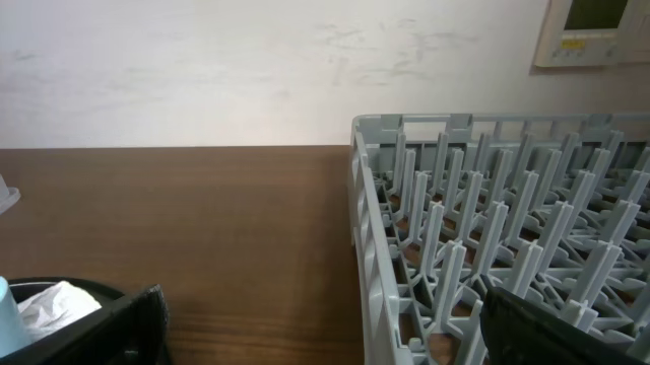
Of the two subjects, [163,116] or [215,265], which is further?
[163,116]

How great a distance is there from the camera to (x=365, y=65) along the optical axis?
55.6cm

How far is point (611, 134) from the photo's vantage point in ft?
1.37

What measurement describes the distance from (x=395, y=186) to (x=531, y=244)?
0.24 meters

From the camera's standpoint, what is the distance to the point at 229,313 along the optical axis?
0.979 feet

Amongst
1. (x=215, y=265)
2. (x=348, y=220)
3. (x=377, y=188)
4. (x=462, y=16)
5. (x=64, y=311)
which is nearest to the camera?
(x=64, y=311)

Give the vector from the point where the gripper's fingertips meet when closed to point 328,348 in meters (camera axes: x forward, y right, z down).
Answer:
(0.171, 0.005, 0.101)

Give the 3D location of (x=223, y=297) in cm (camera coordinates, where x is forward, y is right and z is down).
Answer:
(31.5, -9.4, 11.2)

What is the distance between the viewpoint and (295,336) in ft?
0.91

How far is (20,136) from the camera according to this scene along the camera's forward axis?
2.089 ft

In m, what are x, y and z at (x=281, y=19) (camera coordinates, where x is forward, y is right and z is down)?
(0.524, -0.064, -0.259)

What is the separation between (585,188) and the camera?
33.8 cm

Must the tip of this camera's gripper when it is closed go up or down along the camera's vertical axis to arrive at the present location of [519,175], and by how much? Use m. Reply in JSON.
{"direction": "up", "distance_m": 0.042}

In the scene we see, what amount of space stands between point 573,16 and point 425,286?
0.52 metres

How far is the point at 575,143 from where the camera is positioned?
42.0 cm

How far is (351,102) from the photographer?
23.15 inches

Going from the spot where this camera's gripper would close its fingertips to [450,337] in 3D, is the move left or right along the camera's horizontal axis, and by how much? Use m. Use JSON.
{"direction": "right", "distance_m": 0.101}

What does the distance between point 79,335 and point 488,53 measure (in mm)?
629

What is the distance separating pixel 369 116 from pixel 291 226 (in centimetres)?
18.6

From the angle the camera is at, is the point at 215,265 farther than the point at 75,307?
Yes

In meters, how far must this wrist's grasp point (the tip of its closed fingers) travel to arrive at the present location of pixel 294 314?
0.22

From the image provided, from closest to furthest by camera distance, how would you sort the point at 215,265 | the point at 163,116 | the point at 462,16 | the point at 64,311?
the point at 64,311 < the point at 215,265 < the point at 462,16 < the point at 163,116

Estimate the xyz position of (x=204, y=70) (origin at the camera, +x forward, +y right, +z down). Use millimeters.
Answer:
(566, -203, -192)

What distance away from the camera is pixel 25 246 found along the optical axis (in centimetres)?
38.6

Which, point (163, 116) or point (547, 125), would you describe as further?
point (163, 116)

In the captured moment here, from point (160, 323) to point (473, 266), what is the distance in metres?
0.29

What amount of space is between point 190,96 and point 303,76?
8.15 inches
